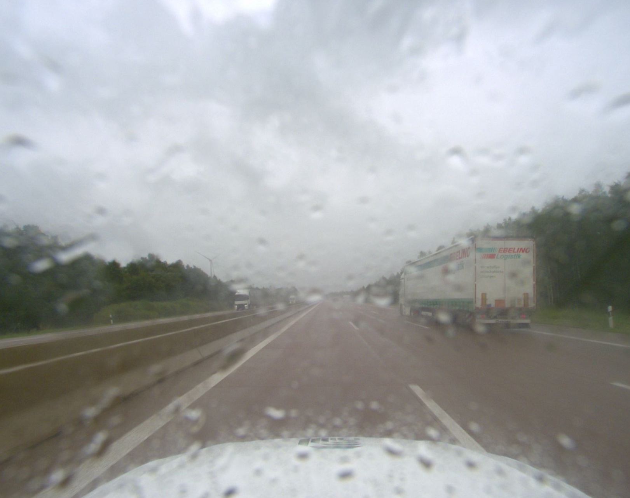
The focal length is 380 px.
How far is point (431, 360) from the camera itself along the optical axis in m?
8.74

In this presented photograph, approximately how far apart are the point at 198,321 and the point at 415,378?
37.8ft

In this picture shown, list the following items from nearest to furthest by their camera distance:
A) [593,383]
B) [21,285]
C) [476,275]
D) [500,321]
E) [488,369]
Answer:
[593,383], [488,369], [500,321], [476,275], [21,285]

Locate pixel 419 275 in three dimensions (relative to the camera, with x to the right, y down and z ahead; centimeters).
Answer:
(687, 174, 2440)

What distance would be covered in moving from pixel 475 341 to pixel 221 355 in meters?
10.5

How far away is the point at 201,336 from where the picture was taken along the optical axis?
9.63m

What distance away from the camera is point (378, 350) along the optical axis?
411 inches

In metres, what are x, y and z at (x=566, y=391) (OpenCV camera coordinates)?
(4.02, 2.24, 5.68)

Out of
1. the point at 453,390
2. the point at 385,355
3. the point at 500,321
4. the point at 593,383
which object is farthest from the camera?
the point at 500,321

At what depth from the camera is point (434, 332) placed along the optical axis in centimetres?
1591

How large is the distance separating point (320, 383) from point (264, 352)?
4.43 meters

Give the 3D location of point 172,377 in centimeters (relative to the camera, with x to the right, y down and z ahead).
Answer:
(-278, 250, 720)

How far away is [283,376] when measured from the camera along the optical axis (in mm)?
7079

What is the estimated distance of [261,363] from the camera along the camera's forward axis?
8.76 metres

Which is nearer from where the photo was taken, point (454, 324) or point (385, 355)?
point (385, 355)

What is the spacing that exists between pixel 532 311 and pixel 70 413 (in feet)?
49.1

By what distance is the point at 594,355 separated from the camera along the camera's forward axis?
8.98m

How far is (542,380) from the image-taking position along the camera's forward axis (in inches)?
252

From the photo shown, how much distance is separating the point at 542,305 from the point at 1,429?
15920 millimetres

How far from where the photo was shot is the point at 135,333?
10850 mm

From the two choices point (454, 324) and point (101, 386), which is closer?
point (101, 386)

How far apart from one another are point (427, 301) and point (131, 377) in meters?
19.2

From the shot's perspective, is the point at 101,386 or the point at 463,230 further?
the point at 463,230
